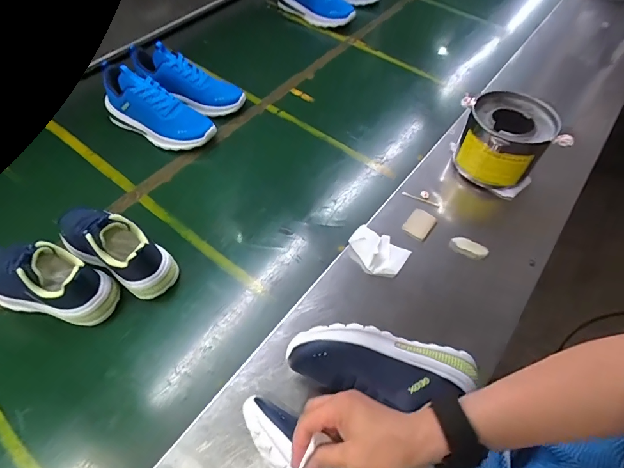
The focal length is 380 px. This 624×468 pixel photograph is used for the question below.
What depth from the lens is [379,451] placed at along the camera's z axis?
0.302 m

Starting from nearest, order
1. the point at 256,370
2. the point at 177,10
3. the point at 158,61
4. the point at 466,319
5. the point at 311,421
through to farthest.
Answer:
the point at 311,421 < the point at 256,370 < the point at 466,319 < the point at 158,61 < the point at 177,10

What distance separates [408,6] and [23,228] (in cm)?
100.7

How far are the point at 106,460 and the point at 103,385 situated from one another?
0.092 m

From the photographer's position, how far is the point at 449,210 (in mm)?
665

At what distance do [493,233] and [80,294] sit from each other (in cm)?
63.6

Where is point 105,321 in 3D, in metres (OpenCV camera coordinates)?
(-0.305, 0.130, 0.557)

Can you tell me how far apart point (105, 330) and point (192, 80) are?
51.0 cm

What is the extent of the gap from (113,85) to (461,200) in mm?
697

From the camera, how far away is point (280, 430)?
15.25 inches

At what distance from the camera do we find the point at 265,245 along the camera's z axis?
62.5cm

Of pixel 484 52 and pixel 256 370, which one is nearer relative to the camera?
pixel 256 370

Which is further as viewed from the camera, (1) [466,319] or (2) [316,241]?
(2) [316,241]

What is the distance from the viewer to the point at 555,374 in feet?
0.968

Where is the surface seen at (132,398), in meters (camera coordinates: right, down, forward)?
(-0.239, 0.219, 0.503)

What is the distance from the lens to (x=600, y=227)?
4.708 ft

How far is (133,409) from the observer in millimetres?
495

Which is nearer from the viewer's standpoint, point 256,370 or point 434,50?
point 256,370

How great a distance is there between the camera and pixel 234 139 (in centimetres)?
78.2

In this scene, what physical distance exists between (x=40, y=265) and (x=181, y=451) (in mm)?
316

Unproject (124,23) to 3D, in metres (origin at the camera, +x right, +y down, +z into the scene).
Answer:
(-0.510, -0.571, 1.026)

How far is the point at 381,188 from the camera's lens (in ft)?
2.376

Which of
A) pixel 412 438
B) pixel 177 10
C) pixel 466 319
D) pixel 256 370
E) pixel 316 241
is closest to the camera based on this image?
pixel 412 438
